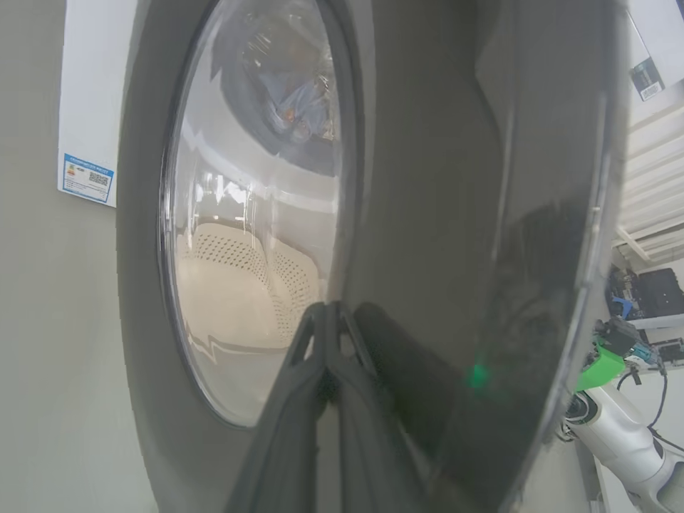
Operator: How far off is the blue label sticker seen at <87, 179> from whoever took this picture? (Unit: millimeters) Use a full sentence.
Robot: The z-distance from the camera to the blue label sticker seen at <87, 179> is 530mm.
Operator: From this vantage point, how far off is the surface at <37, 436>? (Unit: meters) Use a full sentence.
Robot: Relative to the camera, the surface at <37, 436> sits at a depth of 0.46m.
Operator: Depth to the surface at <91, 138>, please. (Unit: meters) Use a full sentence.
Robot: In camera coordinates, the surface at <91, 138> has a depth of 0.45m.
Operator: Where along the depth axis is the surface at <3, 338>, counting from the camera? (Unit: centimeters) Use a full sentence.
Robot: The surface at <3, 338> appears at a camera distance of 47cm.
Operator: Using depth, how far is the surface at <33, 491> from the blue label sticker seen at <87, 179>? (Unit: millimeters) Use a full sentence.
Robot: From the surface at <33, 491> to the blue label sticker seen at <87, 179> it is 444mm.
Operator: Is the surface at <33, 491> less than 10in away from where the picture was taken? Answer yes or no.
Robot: no
